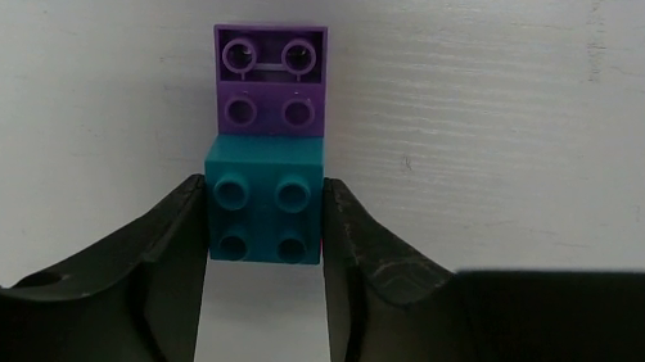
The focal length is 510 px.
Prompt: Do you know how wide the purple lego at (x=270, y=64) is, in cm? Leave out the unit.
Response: 3.0

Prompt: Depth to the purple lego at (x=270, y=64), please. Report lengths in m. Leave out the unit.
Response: 0.140

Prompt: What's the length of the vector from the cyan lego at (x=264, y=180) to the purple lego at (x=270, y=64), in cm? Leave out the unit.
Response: 3.2

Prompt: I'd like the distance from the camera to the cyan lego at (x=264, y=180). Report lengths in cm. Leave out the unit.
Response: 13.1

